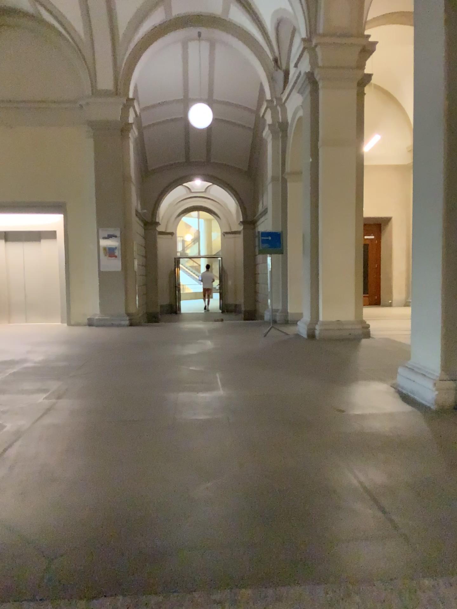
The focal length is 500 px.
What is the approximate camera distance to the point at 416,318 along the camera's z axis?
4.38 metres

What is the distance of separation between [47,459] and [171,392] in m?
1.65

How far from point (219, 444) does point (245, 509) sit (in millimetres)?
868

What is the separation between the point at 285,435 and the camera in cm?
333

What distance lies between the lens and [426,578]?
5.87 ft

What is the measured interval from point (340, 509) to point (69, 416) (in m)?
2.29

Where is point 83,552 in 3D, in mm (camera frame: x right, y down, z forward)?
(-573, 978, 1979)

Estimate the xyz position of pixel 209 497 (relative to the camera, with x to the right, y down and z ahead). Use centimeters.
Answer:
(-10, 94, 243)

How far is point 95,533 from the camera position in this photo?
2125 millimetres

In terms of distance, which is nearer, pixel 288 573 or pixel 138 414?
pixel 288 573

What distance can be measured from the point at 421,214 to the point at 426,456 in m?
2.10

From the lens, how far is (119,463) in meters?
2.88

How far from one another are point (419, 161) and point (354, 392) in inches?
80.0

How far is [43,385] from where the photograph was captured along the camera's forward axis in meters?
4.76

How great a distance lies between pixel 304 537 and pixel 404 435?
1.50m

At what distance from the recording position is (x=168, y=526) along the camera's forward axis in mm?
2174

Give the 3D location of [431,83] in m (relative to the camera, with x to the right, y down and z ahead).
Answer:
(1.60, -1.75, 4.01)

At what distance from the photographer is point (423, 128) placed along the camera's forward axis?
412cm

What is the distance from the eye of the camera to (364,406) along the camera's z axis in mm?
3980
